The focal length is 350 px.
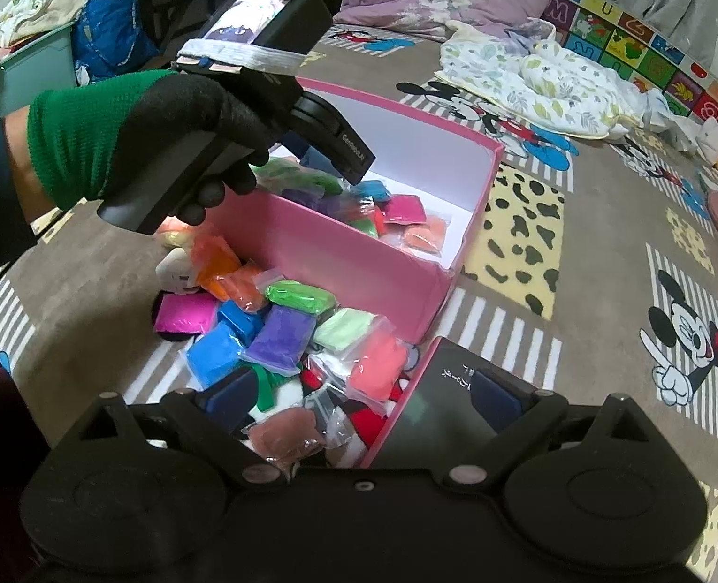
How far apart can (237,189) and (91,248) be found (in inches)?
10.15

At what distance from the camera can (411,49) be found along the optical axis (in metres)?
0.805

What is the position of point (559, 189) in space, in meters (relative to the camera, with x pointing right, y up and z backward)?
(0.320, 0.163, -0.475)

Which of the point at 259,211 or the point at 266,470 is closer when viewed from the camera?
the point at 266,470

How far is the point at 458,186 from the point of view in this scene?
0.385 metres

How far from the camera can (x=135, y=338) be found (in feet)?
0.905

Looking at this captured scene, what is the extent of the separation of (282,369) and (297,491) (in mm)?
201

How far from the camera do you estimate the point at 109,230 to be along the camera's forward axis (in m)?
0.339

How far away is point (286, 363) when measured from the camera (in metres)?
0.252

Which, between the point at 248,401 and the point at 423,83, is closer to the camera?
the point at 248,401

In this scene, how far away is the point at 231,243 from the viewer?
0.314m

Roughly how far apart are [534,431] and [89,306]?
15.22 inches

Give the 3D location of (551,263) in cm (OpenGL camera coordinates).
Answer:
(23.4, 3.4, -37.8)

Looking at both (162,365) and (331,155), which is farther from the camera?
(162,365)

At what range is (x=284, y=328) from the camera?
269 mm

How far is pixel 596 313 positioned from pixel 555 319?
2.77 inches

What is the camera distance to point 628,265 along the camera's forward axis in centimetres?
39.9

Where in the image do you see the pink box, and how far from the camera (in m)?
[345, 264], 0.256 m
